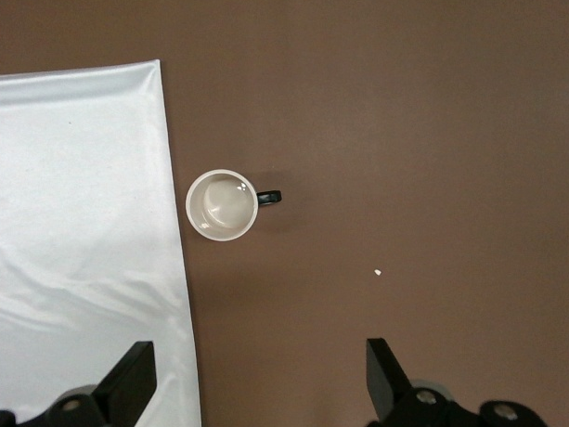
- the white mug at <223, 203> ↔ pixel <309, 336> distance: 25 cm
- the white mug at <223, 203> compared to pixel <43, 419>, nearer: pixel <43, 419>
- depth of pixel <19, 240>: 56 cm
